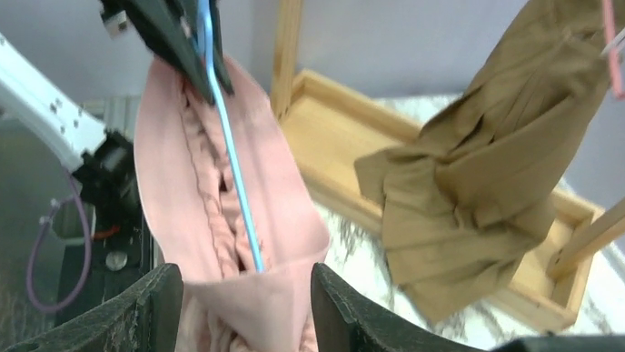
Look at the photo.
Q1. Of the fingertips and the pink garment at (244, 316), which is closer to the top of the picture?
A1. The fingertips are nearer the top of the picture than the pink garment at (244, 316).

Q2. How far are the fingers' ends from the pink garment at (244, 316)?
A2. The fingertips are 44 mm from the pink garment at (244, 316).

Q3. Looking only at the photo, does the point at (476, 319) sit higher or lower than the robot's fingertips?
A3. The point at (476, 319) is lower in the photo.

